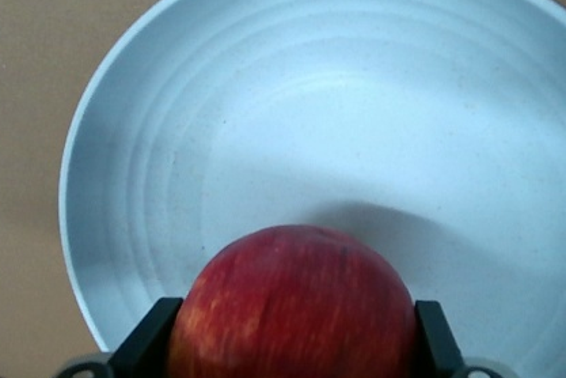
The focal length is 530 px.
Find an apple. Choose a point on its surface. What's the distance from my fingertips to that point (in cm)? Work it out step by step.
Where the fingertips would meet: at (298, 341), depth ≈ 16.4 cm
Apple: at (295, 332), depth ≈ 12.0 cm
Ahead = object depth - fingertip depth = 12.0 - 16.4 = -4.4 cm
Right of the fingertips ≈ 0.2 cm
Down from the fingertips ≈ -1.9 cm
Total distance = √(ahead² + right² + down²) = √((-4.4)² + 0.2² + (-1.9)²) = 4.8 cm
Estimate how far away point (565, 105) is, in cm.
14.8
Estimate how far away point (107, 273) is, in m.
0.194
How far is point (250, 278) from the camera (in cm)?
13.1
